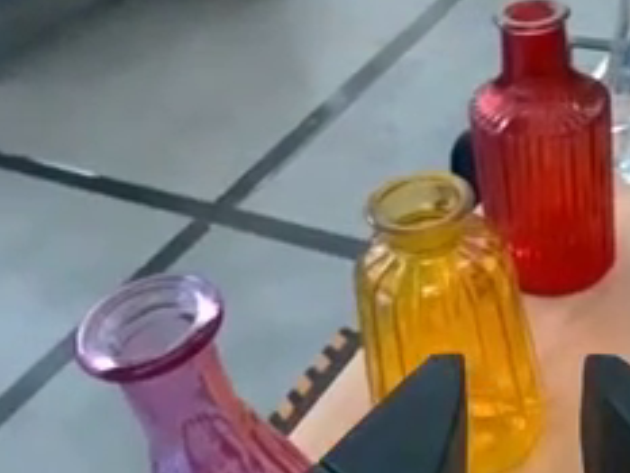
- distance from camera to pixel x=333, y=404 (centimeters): 37.1
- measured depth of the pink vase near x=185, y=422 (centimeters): 21.7
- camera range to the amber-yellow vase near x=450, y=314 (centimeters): 28.3
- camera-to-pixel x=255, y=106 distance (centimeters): 290.0
